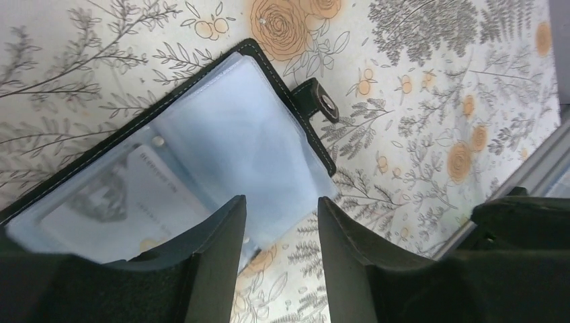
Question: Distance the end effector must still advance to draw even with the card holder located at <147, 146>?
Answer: 0.6 inches

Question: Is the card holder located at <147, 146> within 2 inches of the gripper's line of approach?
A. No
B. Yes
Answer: A

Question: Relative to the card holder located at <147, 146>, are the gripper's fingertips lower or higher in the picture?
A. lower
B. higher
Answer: A

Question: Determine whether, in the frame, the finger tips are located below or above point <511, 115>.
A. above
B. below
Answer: B

